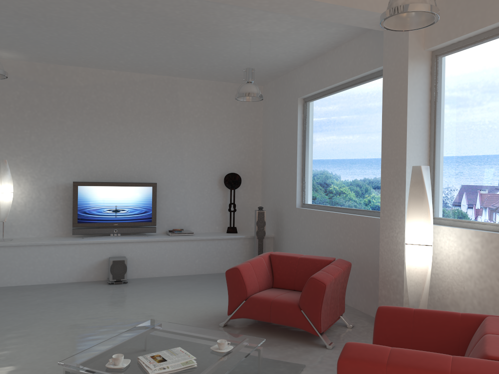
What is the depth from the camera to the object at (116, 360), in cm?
304.2
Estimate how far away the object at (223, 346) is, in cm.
335.7
